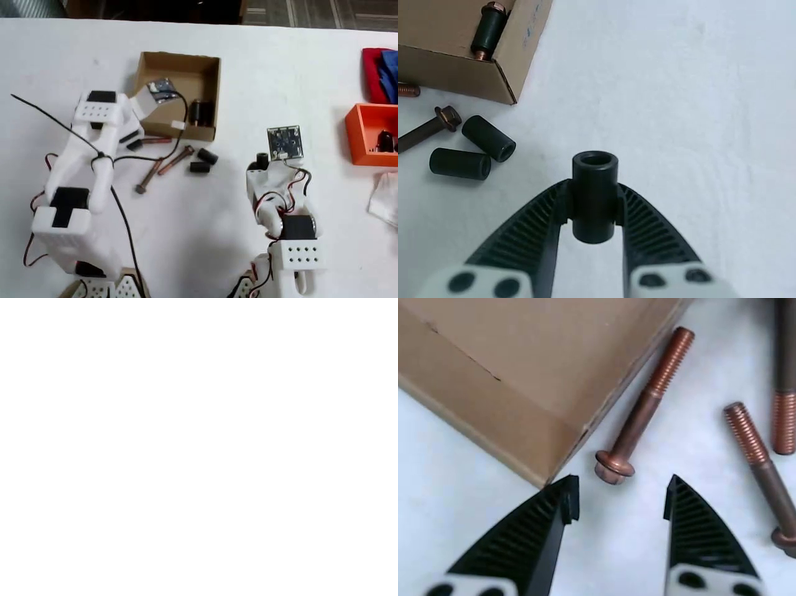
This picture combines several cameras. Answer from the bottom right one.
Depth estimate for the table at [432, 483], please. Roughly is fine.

Around 19cm.

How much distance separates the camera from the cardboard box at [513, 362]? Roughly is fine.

Around 15cm.

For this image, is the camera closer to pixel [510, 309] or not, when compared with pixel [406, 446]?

Yes.

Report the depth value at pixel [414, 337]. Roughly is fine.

Around 14cm.

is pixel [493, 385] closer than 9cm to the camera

No.

